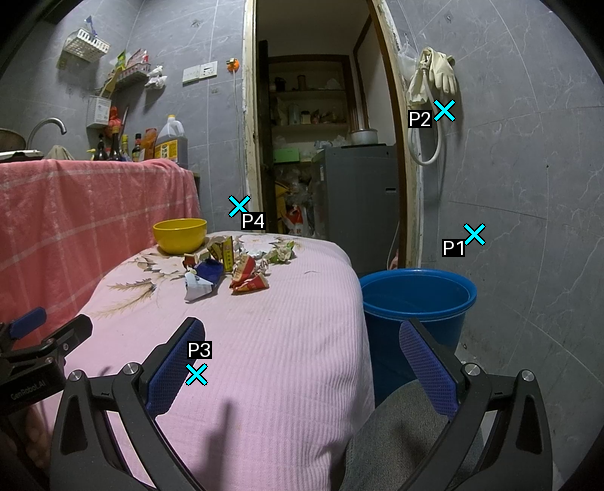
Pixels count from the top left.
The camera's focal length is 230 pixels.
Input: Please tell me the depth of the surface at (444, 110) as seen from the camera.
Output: 71.1 cm.
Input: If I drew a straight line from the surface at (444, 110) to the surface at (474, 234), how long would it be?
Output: 54.2 cm.
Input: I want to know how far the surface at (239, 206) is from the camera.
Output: 92.5 cm.
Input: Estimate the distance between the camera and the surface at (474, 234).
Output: 68.6 cm.
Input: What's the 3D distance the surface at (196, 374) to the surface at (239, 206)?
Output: 84.0 cm.
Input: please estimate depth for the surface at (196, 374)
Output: 15.2 cm.
